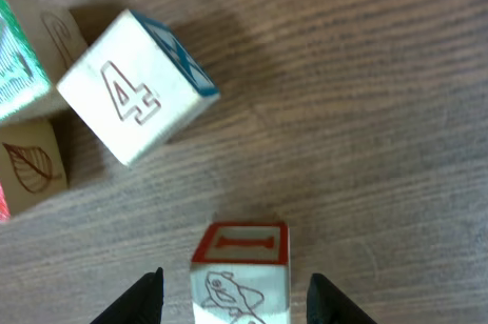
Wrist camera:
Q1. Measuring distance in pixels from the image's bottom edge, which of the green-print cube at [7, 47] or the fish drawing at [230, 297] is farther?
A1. the green-print cube

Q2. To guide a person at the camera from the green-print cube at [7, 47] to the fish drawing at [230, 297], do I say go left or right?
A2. right

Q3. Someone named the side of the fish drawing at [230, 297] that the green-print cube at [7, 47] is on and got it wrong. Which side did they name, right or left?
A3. right

